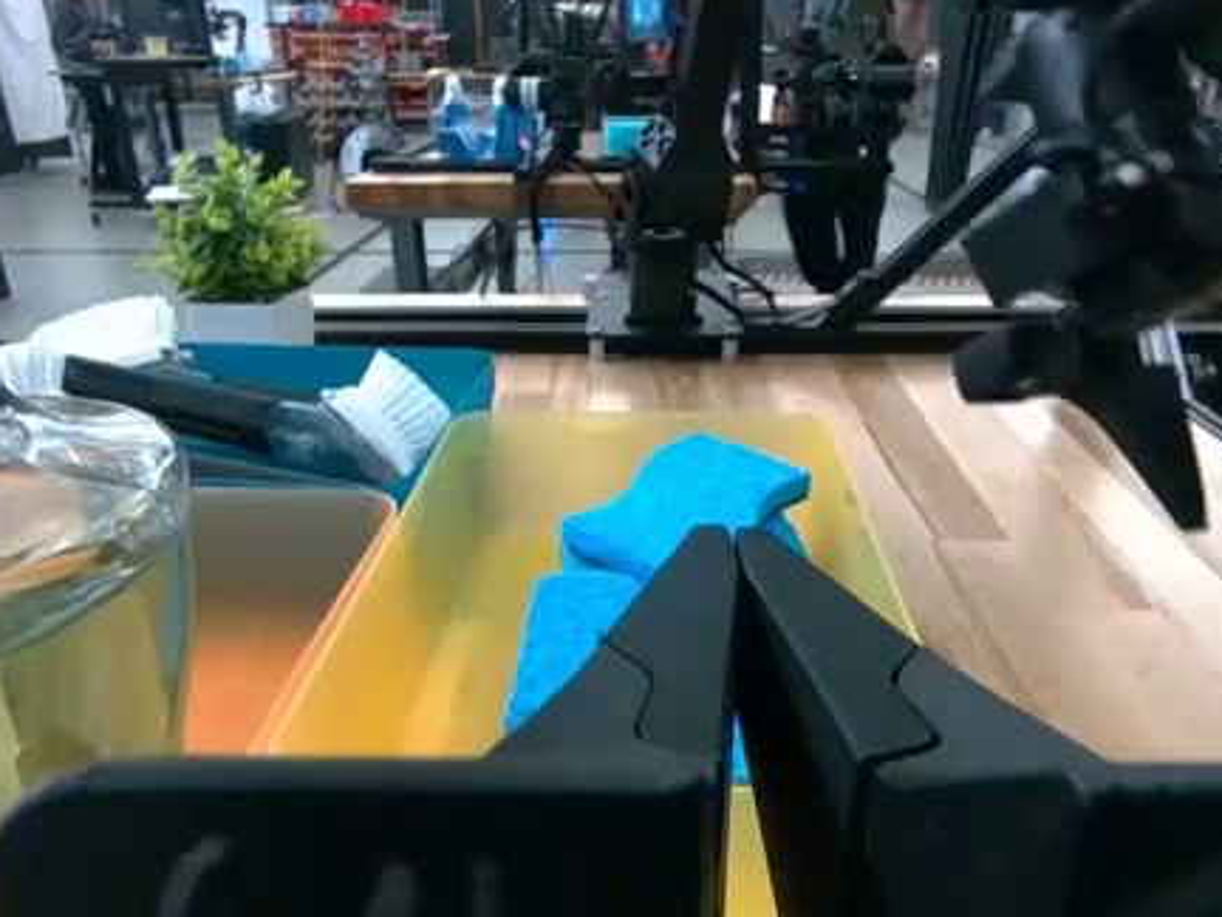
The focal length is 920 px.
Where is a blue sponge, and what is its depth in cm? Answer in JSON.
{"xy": [705, 482], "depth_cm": 44.6}
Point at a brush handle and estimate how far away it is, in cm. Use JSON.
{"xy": [210, 411], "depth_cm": 50.1}
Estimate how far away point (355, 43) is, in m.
3.906
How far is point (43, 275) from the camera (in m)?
3.305
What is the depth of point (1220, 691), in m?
0.381
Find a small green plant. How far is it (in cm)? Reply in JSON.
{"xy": [241, 250], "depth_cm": 69.9}
